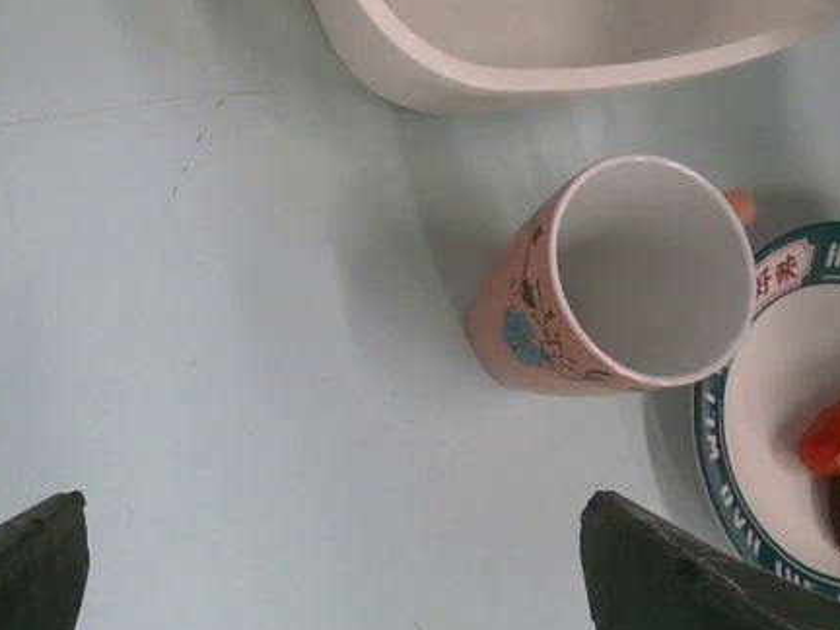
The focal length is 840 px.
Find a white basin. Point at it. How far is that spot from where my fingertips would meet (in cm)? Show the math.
Where the fingertips would meet: at (332, 512), depth ≈ 14.9 cm
White basin: at (477, 24), depth ≈ 39.7 cm
Ahead = object depth - fingertip depth = 39.7 - 14.9 = 24.8 cm
Right of the fingertips ≈ 6.6 cm
Down from the fingertips ≈ -20.0 cm
Total distance = √(ahead² + right² + down²) = √(24.8² + 6.6² + (-20.0)²) = 32.5 cm
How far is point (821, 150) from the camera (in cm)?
44.1
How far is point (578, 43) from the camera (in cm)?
41.0
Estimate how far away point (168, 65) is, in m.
0.357
